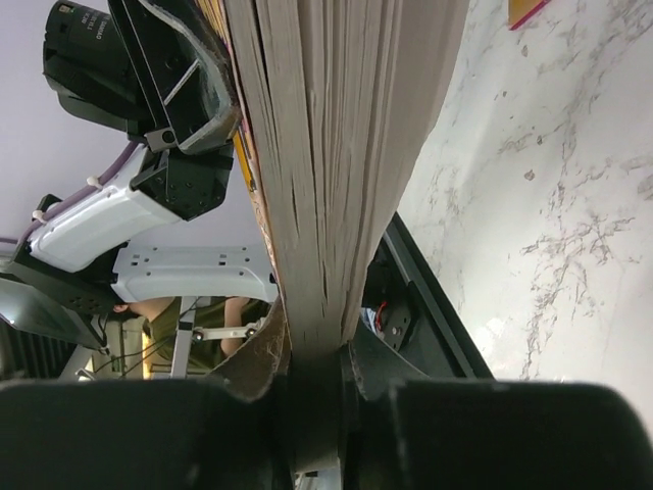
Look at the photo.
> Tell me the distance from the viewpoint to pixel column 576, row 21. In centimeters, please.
Close to 26.2 cm.
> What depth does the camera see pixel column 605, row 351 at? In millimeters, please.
Close to 214 mm.
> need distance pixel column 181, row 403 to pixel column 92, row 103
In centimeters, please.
Around 28.7 cm, point to point.
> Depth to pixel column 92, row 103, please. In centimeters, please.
About 25.9 cm from the camera.
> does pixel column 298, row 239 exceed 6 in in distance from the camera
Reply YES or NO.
NO
